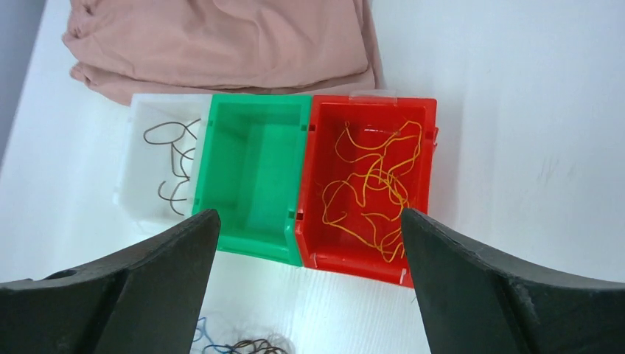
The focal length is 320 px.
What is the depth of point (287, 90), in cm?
40.2
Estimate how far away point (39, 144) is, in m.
0.555
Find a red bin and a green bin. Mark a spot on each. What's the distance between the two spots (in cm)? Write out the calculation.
Red bin: at (354, 262), depth ≈ 32.2 cm
Green bin: at (250, 177), depth ≈ 41.8 cm
Offset in the image plane ≈ 15.0 cm
Depth offset = 41.8 − 32.2 = 9.6 cm
Distance = √(offset in the image plane² + depth offset²) = √(15.0² + 9.6²) = 17.8 cm
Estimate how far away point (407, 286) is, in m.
0.314
